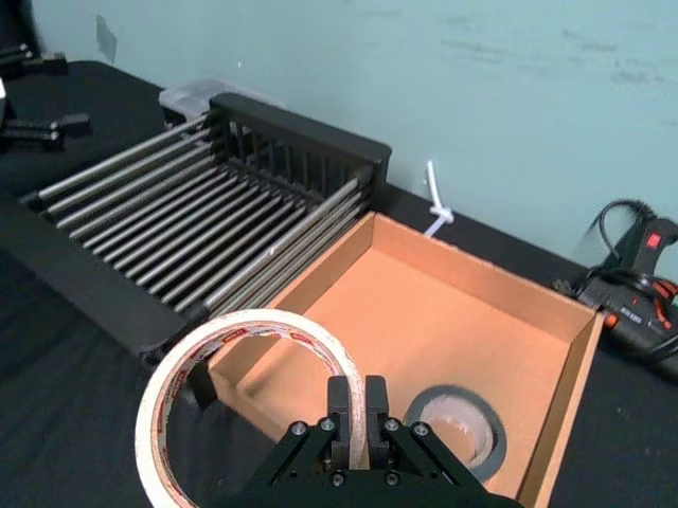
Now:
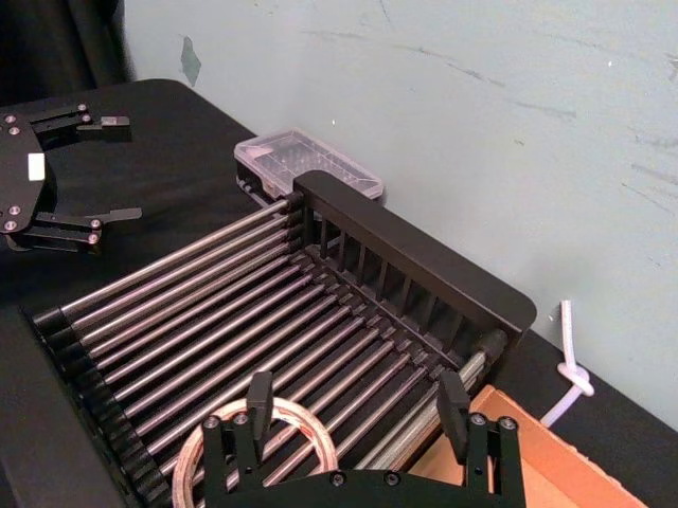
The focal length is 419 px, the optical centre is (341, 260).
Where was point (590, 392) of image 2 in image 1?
[451, 220]
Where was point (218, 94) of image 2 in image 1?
[137, 64]
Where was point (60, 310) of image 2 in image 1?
[38, 195]
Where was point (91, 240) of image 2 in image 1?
[53, 137]
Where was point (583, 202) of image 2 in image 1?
[419, 79]
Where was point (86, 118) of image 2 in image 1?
[28, 54]
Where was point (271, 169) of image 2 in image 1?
[193, 106]
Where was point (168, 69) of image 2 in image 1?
[85, 50]
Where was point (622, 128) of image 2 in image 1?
[428, 16]
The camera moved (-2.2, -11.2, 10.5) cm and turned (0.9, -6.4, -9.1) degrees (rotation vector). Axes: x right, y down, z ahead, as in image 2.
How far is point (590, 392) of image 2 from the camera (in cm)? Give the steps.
Match in image 1: (451, 220)
Lens distortion: small
With the camera's turn undone = (451, 220) rotated by (-0.9, 6.4, 9.1) degrees = (507, 248)
Parallax in y = 248 - 392 = -144 px
Pixels from centre = 248 - 260 = -12 px
Depth = (focal length × move down - pixels from centre × move ahead) / parallax = (419 × (-11.2) - (-12) × 10.5) / (-144) = (-4692.8 - (-126)) / (-144) = -4566.8 / (-144) = 31.7 cm
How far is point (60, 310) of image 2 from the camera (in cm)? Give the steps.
Match in image 1: (38, 195)
Lens distortion: small
With the camera's turn undone = (38, 195) rotated by (-0.9, 6.4, 9.1) degrees = (117, 166)
Parallax in y = 166 - 310 = -144 px
Pixels from centre = 166 - 260 = -94 px
Depth = (focal length × move down - pixels from centre × move ahead) / parallax = (419 × (-11.2) - (-94) × 10.5) / (-144) = (-4692.8 - (-987)) / (-144) = -3705.8 / (-144) = 25.7 cm
